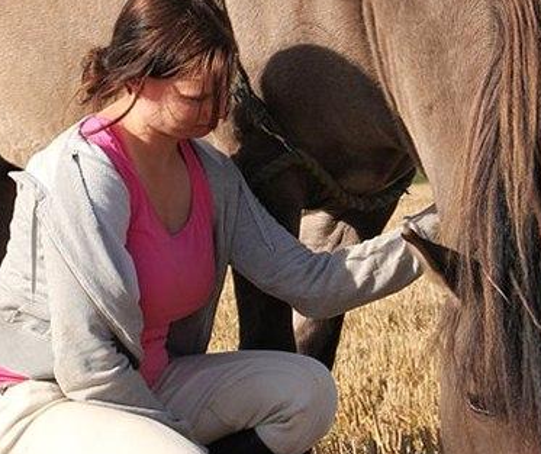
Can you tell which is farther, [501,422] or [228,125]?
[228,125]

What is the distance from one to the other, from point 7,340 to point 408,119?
3.99ft

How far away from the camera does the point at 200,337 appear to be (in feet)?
13.4

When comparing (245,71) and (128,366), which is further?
(245,71)

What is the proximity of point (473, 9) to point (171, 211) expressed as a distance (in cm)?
93

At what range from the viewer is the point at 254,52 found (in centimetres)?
420

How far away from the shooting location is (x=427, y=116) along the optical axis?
3.82 meters

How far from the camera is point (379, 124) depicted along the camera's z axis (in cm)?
415

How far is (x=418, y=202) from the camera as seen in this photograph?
2461 centimetres

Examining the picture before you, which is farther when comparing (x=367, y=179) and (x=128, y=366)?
(x=367, y=179)

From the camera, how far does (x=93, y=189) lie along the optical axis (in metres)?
3.49

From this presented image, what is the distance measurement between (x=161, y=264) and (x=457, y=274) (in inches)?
29.3

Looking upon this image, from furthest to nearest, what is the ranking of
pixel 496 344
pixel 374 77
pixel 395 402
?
pixel 395 402
pixel 374 77
pixel 496 344

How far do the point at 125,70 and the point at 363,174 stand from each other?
100 centimetres

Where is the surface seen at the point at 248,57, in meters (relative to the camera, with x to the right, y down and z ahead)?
(-0.06, -0.49, 4.22)

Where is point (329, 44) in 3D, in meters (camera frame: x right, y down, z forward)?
(0.17, -0.51, 4.06)

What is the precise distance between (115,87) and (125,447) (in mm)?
892

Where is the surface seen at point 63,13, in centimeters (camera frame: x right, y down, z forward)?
(-67, -69, 469)

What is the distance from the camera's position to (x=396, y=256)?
12.5 ft

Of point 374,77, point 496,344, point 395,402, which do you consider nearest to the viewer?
point 496,344

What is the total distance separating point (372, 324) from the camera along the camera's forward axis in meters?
8.80

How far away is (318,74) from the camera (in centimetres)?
410

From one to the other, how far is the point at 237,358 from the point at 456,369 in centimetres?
68
